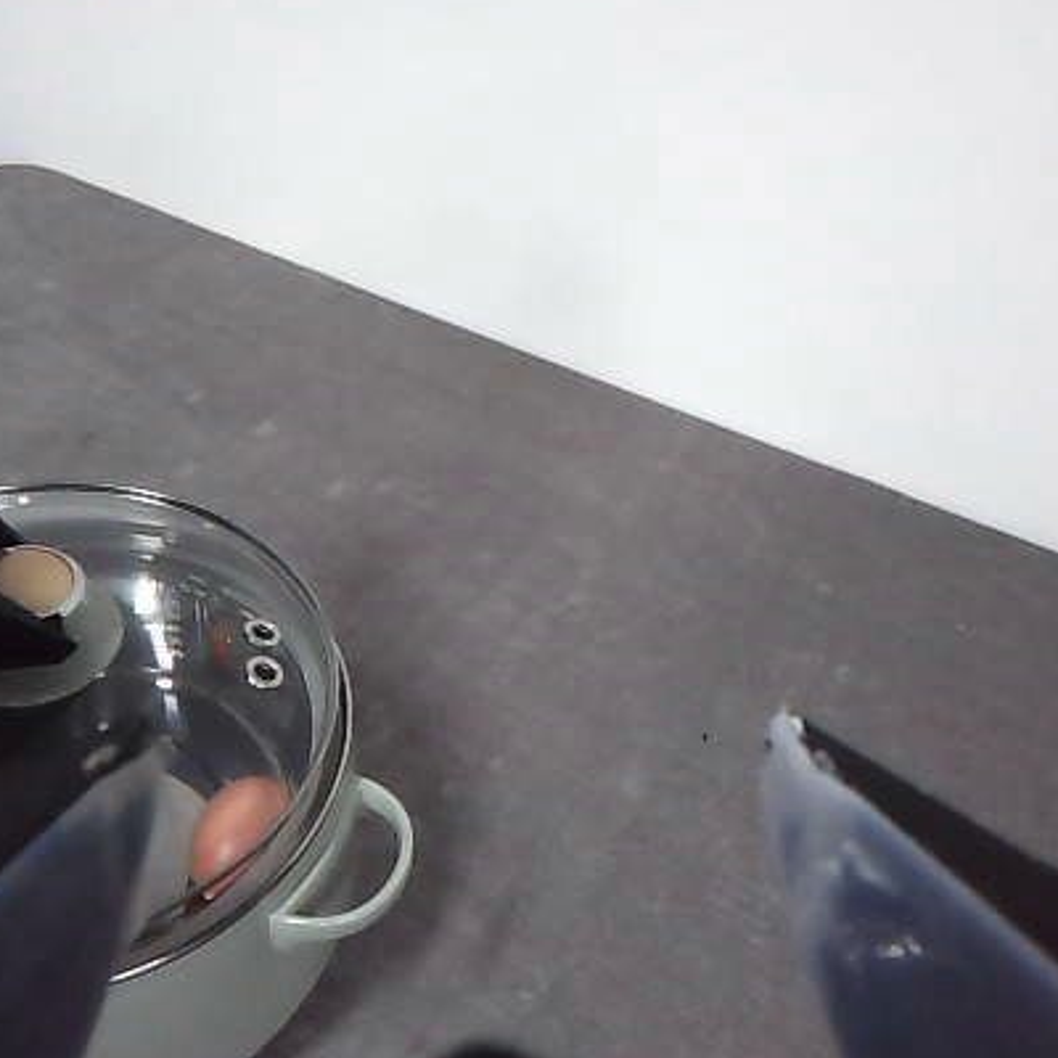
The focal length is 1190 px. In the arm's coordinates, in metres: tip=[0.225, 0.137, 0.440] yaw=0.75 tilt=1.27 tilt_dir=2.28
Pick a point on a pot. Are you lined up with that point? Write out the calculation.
Pot: at (236, 993)
Spot straight below the gripper: below the picture
Gap right in the picture: about -0.039 m
Gap up in the picture: about 0.154 m
Picture right, in the arm's axes = (cos(yaw), sin(yaw)) = (cos(0.75), sin(0.75)) = (0.732, 0.682)
Picture up, in the arm's axes = (-sin(yaw), cos(yaw)) = (-0.682, 0.732)
Move = gap right * picture right + gap up * picture up = -0.039 * (0.732, 0.682) + 0.154 * (-0.682, 0.732) = (-0.134, 0.086) m
New position = tip + move = (0.225, 0.137) + (-0.134, 0.086) = (0.091, 0.223) m
Length of the move = sqrt((-0.134)^2 + 0.086^2) = 0.159 m
Lined up (within 0.02 m)? 0.159 >= 0.02, so no
